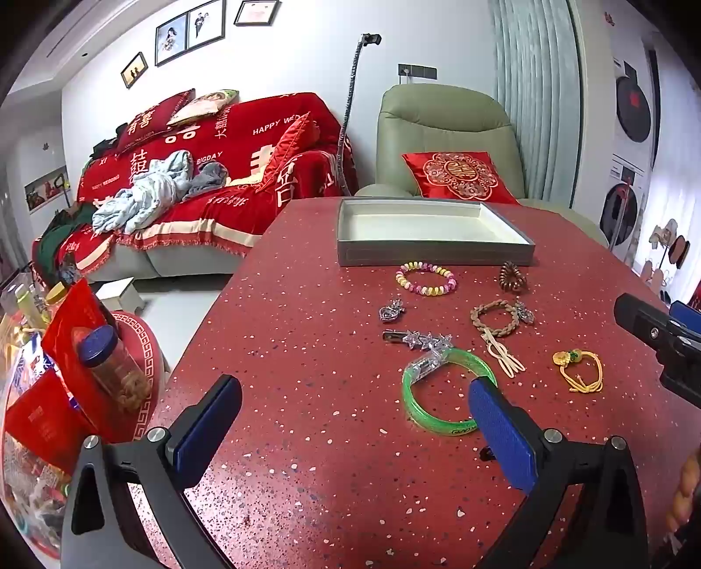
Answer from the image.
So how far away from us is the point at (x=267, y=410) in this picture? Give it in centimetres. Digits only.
18.5
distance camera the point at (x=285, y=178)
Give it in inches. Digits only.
33.7
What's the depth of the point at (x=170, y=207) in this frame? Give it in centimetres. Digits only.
102.6
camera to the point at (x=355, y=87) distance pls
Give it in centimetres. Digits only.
134.0
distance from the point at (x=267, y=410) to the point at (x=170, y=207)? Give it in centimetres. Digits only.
128.2
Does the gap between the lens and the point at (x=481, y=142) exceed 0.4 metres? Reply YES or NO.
YES
